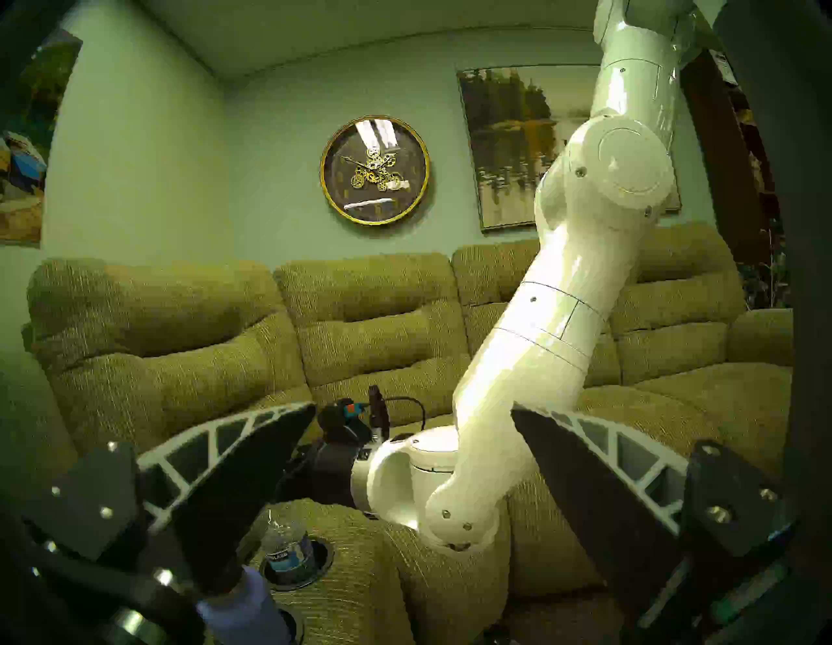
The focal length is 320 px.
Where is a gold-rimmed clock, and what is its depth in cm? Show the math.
Pixel: (374, 162)
Edge pixels: (320, 170), (429, 170)
Size in the image = 429 - 320 = 109 px
True size ≈ 59.2 cm
Depth = focal length · true size / size in the image = 320 · 59.2 / 109 = 173.8 cm
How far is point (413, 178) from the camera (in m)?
1.658
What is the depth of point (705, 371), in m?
1.016
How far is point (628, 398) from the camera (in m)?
0.933
